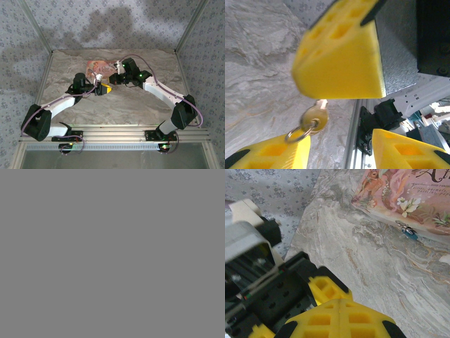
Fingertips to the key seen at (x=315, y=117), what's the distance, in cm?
3.2 centimetres

